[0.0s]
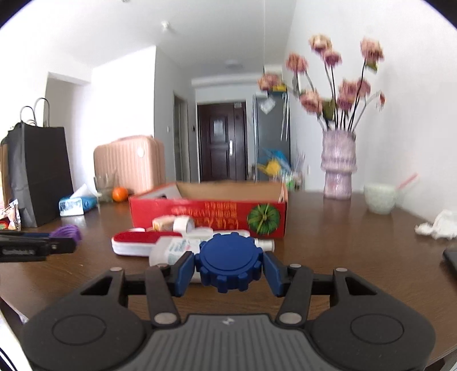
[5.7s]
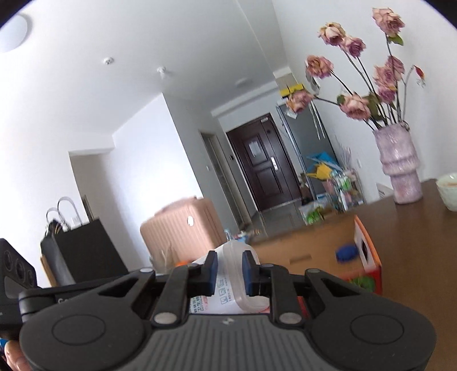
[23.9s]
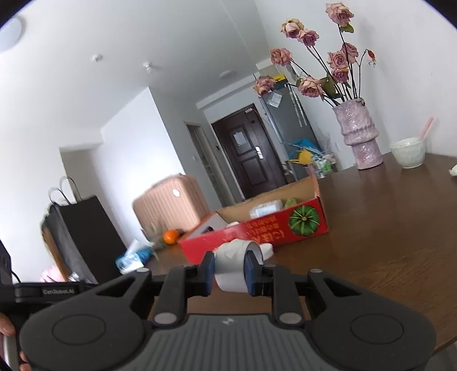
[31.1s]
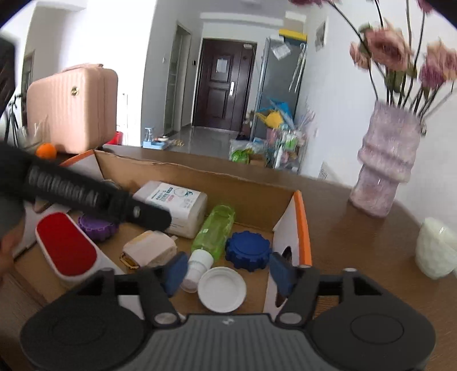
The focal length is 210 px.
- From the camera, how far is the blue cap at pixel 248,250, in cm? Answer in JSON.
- {"answer_cm": 22.7}
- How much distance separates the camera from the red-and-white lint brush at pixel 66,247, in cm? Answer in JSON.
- {"answer_cm": 16.3}
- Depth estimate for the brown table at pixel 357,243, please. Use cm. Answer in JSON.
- {"answer_cm": 29.7}
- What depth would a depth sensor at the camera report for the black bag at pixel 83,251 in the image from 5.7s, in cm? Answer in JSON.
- {"answer_cm": 54.8}
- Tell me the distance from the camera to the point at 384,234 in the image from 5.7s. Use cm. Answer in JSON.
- {"answer_cm": 41.1}
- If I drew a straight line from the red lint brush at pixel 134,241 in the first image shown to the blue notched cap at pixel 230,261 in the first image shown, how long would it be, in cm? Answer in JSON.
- {"answer_cm": 24.5}
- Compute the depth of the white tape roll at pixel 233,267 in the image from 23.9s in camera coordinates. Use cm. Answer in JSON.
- {"answer_cm": 12.6}
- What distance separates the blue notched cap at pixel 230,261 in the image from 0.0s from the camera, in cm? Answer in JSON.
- {"answer_cm": 12.1}
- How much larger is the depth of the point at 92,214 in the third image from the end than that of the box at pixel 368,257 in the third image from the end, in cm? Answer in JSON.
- {"answer_cm": 348.9}
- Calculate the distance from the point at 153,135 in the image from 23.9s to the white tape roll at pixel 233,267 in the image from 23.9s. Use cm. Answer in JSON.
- {"answer_cm": 337.3}
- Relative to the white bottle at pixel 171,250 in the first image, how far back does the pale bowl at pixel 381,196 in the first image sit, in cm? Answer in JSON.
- {"answer_cm": 21.9}
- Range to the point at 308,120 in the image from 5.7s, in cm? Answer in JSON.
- {"answer_cm": 278.8}
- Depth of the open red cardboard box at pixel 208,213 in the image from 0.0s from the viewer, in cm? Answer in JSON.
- {"answer_cm": 38.8}
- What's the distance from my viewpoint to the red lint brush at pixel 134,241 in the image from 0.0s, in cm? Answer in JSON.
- {"answer_cm": 31.2}
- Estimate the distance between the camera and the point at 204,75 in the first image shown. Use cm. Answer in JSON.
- {"answer_cm": 403.1}
